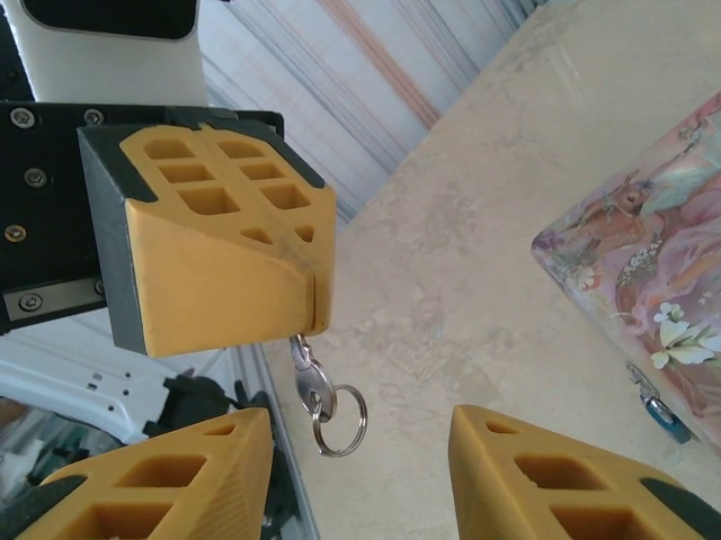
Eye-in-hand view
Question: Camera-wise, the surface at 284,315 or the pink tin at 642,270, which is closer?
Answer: The surface at 284,315.

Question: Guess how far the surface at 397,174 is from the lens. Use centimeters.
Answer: 71.1 cm.

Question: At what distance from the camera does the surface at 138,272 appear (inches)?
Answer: 3.4 in.

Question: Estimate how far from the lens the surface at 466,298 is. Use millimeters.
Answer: 449 mm.

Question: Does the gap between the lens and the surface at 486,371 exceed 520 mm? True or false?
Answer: False.

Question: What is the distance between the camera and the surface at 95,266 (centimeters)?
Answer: 13.6 cm.

